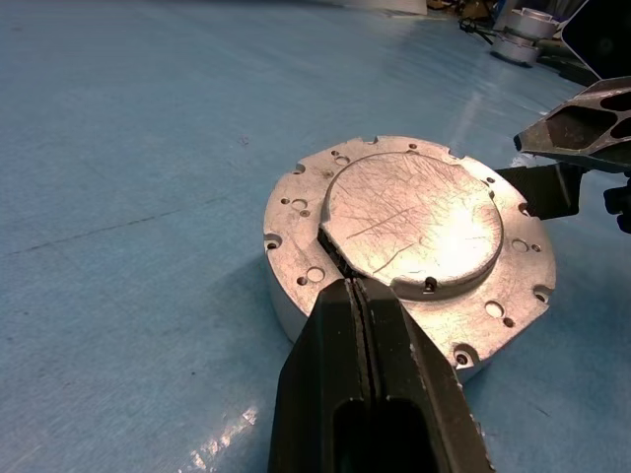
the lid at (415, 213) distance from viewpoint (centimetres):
12
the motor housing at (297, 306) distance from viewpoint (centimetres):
11
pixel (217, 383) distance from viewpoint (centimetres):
11
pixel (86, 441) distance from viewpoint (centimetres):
9
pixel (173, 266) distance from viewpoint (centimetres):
14
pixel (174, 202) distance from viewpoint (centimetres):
17
